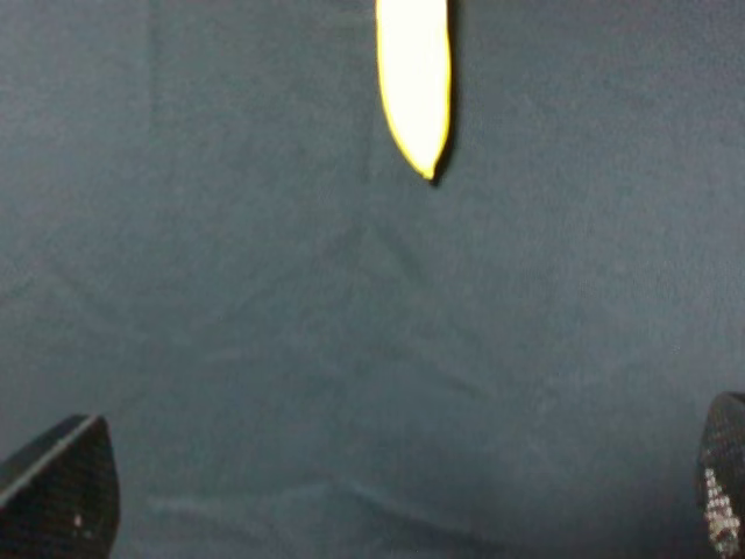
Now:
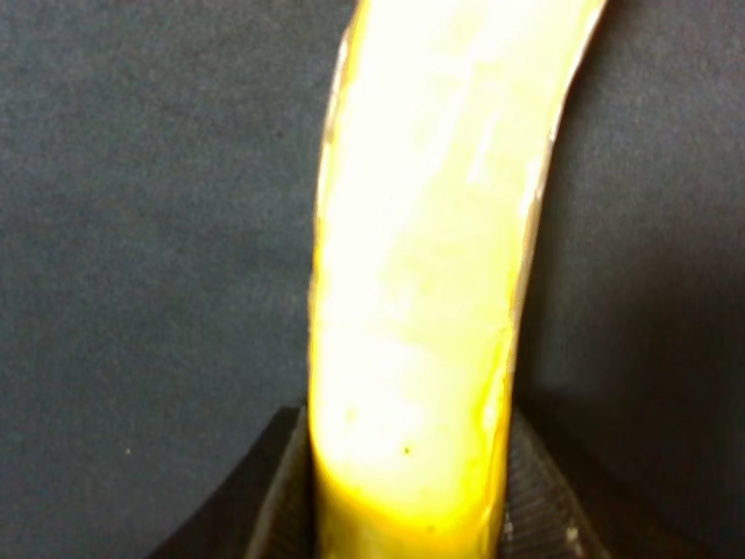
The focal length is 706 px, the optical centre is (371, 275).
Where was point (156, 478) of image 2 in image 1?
[302, 116]
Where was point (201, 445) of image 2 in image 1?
[320, 102]
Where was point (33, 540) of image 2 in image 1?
[250, 144]
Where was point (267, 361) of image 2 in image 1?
[347, 66]
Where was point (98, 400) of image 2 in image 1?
[279, 83]
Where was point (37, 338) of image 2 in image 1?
[256, 58]
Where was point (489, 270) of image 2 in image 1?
out of view
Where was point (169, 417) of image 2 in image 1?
[307, 90]
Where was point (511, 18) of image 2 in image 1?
out of view
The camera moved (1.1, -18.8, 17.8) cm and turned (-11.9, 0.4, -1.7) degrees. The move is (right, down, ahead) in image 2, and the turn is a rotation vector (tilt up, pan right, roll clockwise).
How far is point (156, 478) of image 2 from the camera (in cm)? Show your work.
Match in image 1: (302, 116)
Lens distortion: small
With the camera's turn undone = (302, 116) rotated by (11.9, -0.4, 1.7) degrees = (299, -51)
Disparity in y = -51 - 478 = -529 px
Pixels from centre = -51 - 275 = -326 px
Depth = (focal length * move down - pixels from centre * move ahead) / disparity = (706 * (-18.8) - (-326) * 17.8) / (-529) = (-13272.8 - (-5802.8)) / (-529) = -7470 / (-529) = 14.1 cm
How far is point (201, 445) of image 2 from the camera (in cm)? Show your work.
Match in image 1: (320, 102)
Lens distortion: small
With the camera's turn undone = (320, 102) rotated by (11.9, -0.4, 1.7) degrees = (319, -66)
Disparity in y = -66 - 445 = -511 px
Pixels from centre = -66 - 275 = -341 px
Depth = (focal length * move down - pixels from centre * move ahead) / disparity = (706 * (-18.8) - (-341) * 17.8) / (-511) = (-13272.8 - (-6069.8)) / (-511) = -7203 / (-511) = 14.1 cm
